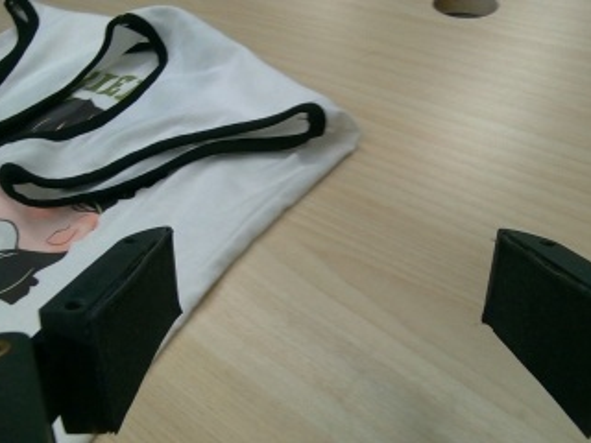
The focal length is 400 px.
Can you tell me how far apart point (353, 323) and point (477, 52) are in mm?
219

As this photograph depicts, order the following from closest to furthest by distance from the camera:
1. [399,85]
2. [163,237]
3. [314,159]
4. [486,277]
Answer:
[163,237] → [486,277] → [314,159] → [399,85]

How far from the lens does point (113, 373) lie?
6.9cm

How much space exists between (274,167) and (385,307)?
0.095 metres

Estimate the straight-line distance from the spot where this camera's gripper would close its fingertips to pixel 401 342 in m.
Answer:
0.067

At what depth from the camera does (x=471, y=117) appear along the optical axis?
233mm

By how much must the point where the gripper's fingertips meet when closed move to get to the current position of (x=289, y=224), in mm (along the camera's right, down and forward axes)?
(-11, -5, 82)

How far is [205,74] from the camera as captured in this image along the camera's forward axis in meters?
0.272

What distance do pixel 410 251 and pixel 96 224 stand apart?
15.4 centimetres

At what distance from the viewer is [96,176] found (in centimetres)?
21.8

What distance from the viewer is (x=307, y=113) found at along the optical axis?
0.660ft

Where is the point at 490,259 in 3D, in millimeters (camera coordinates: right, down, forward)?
(85, 16, 174)

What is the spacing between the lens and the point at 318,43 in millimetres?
301

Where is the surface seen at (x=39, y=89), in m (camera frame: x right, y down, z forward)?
(-0.184, -0.095, 0.285)

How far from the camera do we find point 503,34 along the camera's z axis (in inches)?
11.32

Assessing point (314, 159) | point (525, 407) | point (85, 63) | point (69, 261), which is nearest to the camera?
point (525, 407)

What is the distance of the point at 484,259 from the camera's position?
0.174 metres

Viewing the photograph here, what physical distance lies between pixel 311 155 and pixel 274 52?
0.400 feet

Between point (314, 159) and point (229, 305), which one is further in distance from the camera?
point (314, 159)

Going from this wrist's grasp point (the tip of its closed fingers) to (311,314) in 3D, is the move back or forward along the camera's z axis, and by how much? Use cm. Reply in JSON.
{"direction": "forward", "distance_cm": 5.3}

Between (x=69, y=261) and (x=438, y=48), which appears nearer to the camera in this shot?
(x=69, y=261)

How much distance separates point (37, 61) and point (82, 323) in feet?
1.086

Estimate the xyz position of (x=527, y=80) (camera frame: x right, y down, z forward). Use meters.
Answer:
(0.146, -0.089, 0.251)

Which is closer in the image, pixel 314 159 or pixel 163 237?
pixel 163 237

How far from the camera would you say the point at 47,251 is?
19.4 centimetres

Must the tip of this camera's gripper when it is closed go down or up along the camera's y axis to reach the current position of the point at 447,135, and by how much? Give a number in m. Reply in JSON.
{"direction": "up", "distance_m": 0.055}

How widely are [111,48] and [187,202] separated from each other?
0.164 meters
